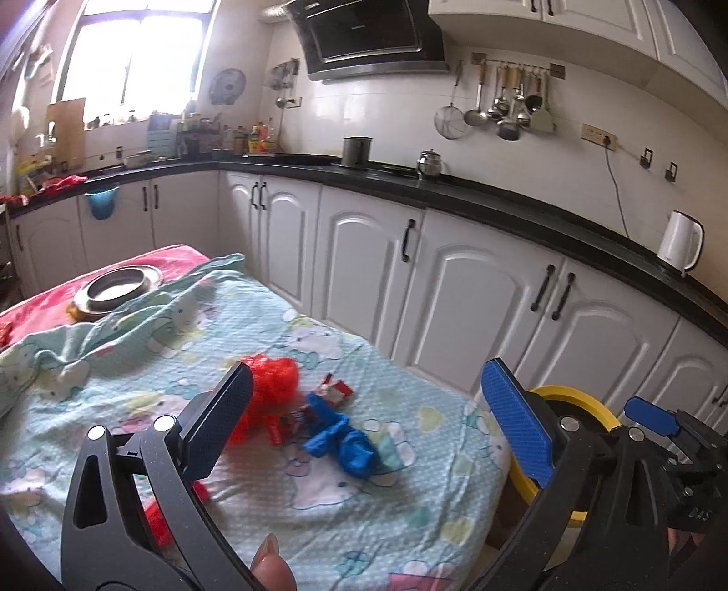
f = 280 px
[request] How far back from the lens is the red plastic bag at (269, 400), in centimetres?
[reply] 24.2 cm.
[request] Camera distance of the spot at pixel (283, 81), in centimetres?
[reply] 157.4 cm.
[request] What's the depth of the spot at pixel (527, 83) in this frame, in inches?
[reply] 31.3 in.
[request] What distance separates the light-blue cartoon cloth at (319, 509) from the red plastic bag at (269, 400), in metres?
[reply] 0.114 m.
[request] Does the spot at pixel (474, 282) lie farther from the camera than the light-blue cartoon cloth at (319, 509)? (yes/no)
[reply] Yes.
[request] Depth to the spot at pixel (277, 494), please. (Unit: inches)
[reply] 7.1 in.
